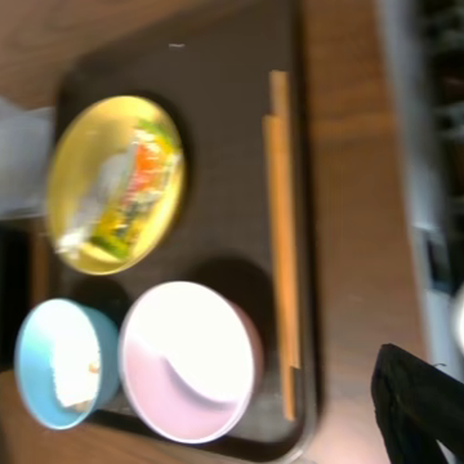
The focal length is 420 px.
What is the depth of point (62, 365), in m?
0.443
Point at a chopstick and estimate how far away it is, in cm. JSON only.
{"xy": [275, 121], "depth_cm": 34.5}
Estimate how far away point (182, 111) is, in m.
0.407
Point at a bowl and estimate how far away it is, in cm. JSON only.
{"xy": [192, 347], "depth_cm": 35.9}
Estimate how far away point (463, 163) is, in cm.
26.4
